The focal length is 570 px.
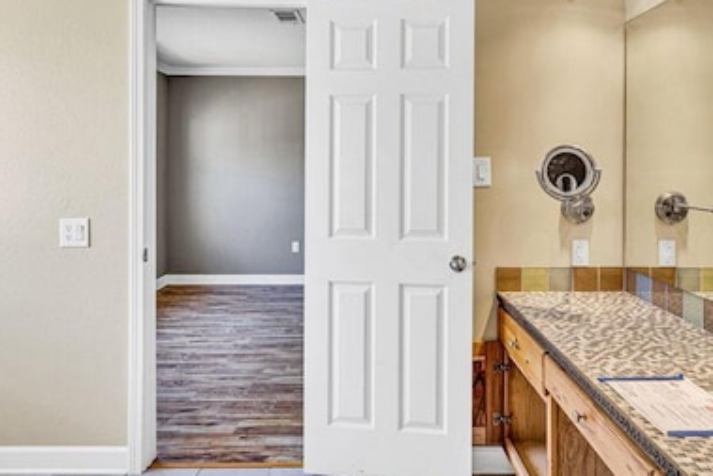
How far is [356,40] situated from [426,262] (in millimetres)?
965

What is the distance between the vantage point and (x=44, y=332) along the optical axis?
8.41ft

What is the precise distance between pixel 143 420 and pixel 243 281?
4139 millimetres

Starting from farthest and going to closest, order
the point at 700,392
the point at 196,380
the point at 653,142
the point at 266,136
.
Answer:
the point at 266,136 > the point at 196,380 > the point at 653,142 > the point at 700,392

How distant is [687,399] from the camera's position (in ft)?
4.57

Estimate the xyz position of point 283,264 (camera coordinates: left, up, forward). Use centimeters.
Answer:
(85, -28, 670)

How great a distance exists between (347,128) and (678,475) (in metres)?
1.63

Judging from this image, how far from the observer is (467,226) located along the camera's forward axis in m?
2.31

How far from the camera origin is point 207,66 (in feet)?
20.7

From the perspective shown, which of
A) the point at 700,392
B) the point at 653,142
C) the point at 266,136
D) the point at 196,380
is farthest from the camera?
the point at 266,136

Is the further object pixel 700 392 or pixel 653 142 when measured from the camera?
pixel 653 142

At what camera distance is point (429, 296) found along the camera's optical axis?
7.76 ft

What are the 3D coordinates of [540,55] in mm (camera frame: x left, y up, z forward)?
(-810, 804, 2396)

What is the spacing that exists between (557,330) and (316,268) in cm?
99

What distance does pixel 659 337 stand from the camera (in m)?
1.86

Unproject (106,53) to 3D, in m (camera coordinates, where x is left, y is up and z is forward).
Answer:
(1.09, 0.81, 2.42)

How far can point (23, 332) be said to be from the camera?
2.57 metres

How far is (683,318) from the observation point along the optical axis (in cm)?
206

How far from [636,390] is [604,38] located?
1.62 m

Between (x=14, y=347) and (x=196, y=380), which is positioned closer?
(x=14, y=347)

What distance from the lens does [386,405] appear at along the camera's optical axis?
243cm

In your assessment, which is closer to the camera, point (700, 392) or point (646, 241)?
point (700, 392)

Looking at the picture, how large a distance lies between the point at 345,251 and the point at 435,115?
2.22 ft
